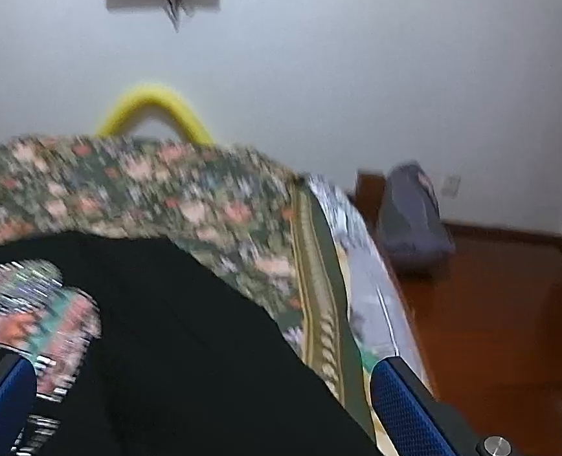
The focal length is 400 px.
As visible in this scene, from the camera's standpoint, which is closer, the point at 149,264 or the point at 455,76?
the point at 149,264

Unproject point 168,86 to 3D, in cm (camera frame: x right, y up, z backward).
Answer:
(-40.1, 53.1, -138.5)

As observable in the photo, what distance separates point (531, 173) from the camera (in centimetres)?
168.6

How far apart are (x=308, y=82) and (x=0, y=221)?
3.838ft

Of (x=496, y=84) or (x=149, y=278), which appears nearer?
(x=149, y=278)

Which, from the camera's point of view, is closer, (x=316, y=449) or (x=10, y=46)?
(x=316, y=449)

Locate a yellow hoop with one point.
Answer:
[152,107]

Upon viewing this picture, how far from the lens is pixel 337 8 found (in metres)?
1.30

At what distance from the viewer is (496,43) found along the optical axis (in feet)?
4.51

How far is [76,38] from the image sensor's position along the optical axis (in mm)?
1243

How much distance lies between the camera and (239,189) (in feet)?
2.23

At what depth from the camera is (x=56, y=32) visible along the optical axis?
47.94 inches

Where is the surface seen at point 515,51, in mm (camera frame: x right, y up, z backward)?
(1048, 753, -1391)

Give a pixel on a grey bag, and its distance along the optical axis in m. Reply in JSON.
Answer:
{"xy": [411, 217], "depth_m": 1.385}

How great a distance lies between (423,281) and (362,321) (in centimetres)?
106.7

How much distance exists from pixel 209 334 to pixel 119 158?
54.2 cm

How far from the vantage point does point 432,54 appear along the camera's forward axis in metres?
1.40

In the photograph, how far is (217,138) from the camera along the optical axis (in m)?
1.51

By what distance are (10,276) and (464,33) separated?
167.2 cm
